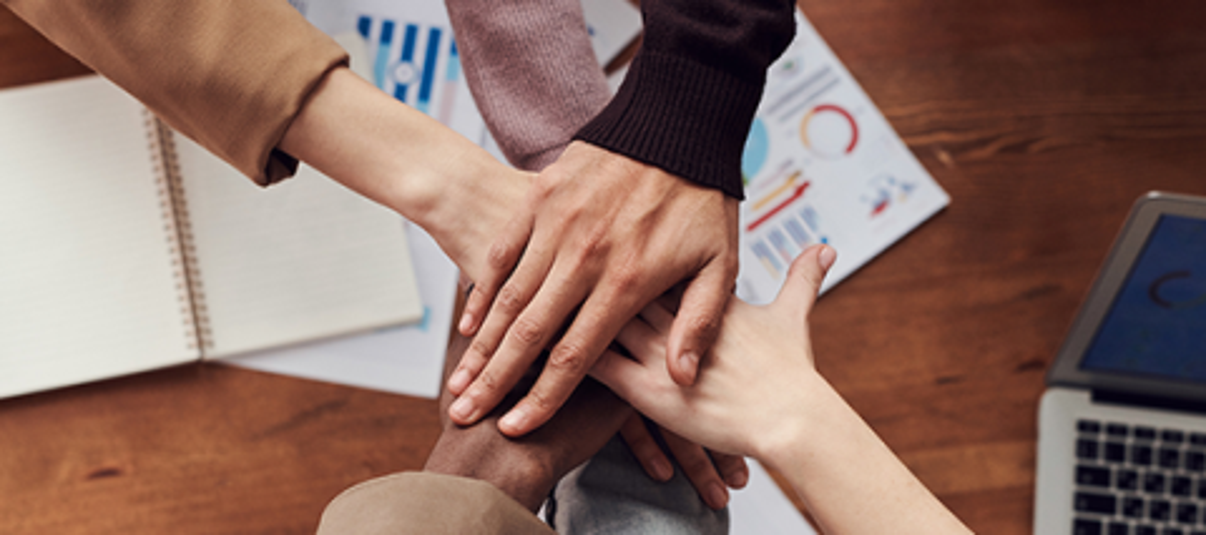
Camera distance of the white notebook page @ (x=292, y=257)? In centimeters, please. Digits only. 66.3
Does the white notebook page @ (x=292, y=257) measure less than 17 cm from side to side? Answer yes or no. Yes
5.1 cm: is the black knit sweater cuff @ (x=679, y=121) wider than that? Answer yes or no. Yes
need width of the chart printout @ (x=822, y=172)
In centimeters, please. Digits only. 20.7
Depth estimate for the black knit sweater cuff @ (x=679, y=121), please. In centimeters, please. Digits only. 52.4
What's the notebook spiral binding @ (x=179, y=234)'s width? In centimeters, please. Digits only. 1.7
